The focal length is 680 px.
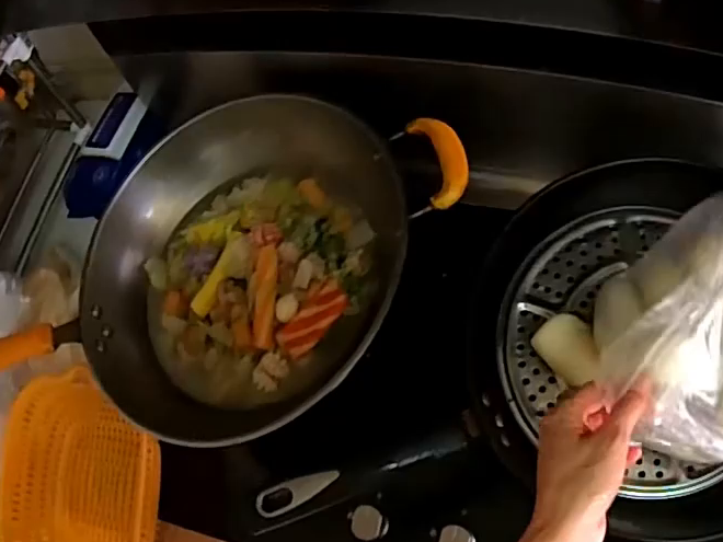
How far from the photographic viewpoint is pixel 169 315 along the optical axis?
2.259 feet

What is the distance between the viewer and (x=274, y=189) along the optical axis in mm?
725

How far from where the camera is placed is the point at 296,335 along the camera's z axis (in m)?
0.639

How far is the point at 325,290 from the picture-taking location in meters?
0.653

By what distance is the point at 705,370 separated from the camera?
0.415 m

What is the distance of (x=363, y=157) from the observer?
645mm

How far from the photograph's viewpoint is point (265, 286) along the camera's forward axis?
650mm

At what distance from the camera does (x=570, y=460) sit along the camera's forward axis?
14.97 inches
